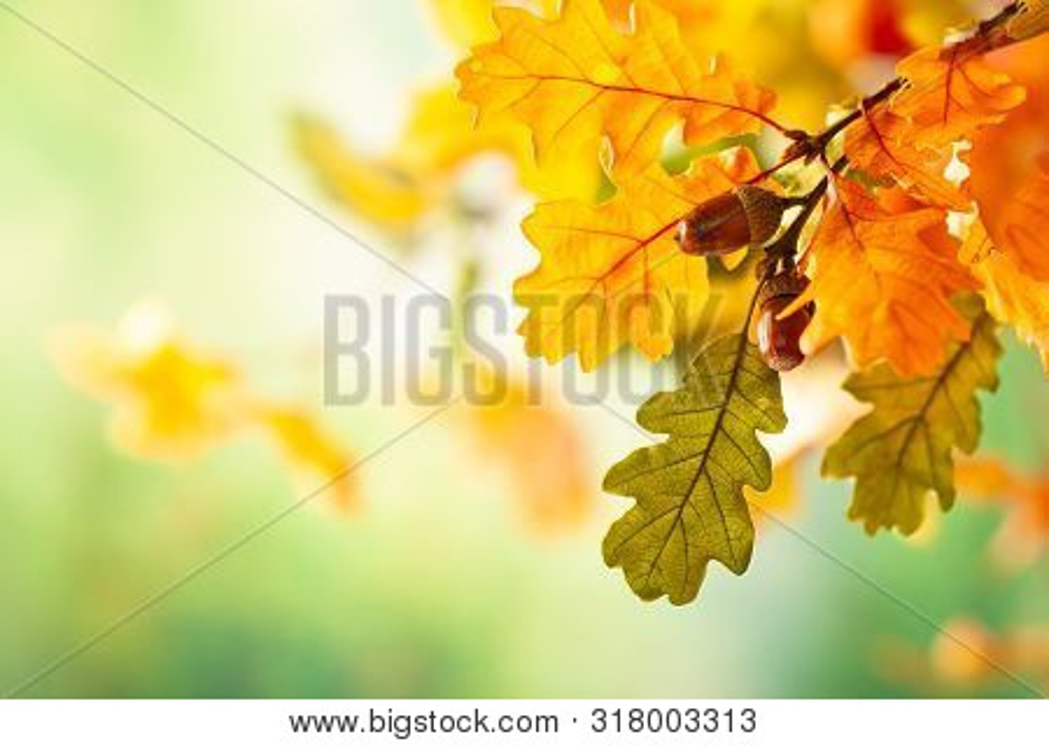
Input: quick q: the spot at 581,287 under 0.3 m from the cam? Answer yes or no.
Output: no
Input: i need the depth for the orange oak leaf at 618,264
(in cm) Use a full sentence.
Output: The estimated depth of the orange oak leaf at 618,264 from the camera is 56.7 cm.
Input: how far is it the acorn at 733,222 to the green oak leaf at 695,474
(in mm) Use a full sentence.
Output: The estimated distance from the green oak leaf at 695,474 to the acorn at 733,222 is 82 mm.
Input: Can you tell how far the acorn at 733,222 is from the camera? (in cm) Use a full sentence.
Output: From the viewpoint of this photo, the acorn at 733,222 is 54.1 cm away.
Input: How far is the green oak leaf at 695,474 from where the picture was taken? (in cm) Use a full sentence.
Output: The green oak leaf at 695,474 appears at a camera distance of 59.1 cm.
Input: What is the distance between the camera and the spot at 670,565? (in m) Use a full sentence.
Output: The depth of the spot at 670,565 is 0.589 m.
